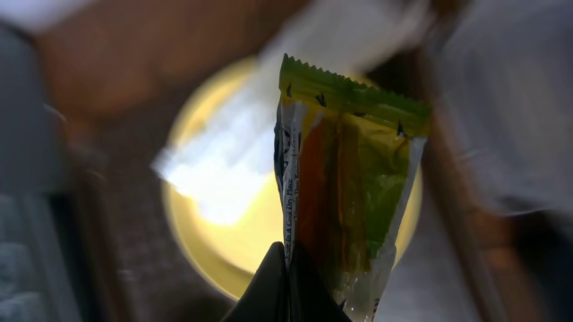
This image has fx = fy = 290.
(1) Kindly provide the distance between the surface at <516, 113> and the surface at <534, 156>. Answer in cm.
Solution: 3.2 centimeters
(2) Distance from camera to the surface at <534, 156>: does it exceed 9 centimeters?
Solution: yep
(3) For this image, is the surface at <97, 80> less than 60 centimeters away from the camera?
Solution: yep
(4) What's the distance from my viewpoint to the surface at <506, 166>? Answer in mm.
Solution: 200 millimeters
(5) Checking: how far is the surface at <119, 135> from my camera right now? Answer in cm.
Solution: 27.6 centimeters
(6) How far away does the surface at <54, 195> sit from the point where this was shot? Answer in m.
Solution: 0.268 meters
